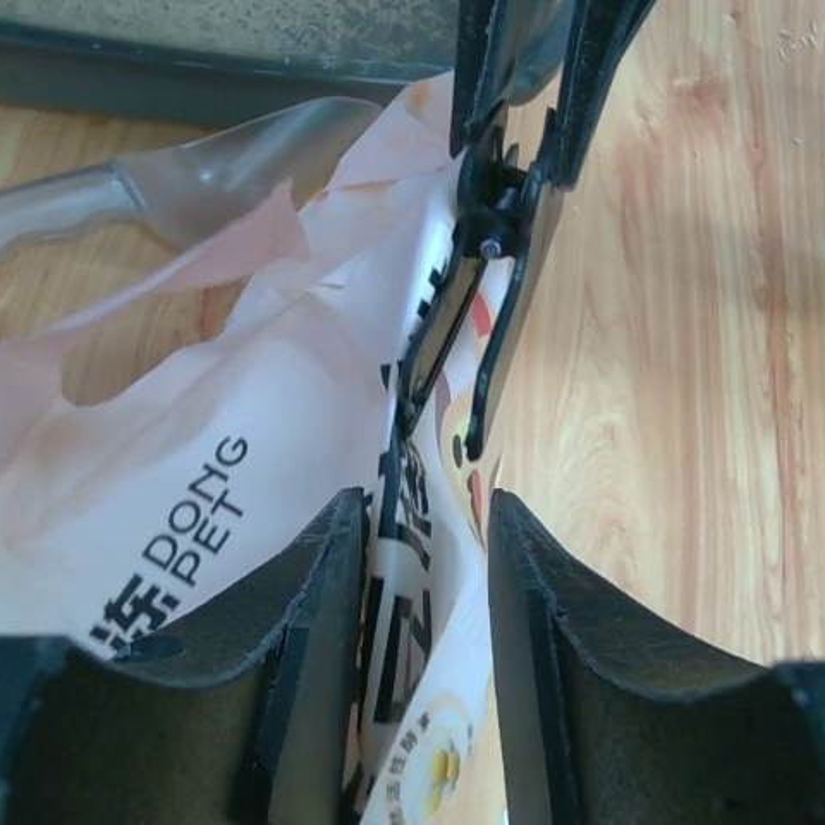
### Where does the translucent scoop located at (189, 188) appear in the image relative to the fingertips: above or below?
above

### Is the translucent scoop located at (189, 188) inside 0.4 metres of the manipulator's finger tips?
yes

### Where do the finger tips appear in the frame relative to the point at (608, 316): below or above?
below

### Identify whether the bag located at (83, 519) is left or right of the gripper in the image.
left

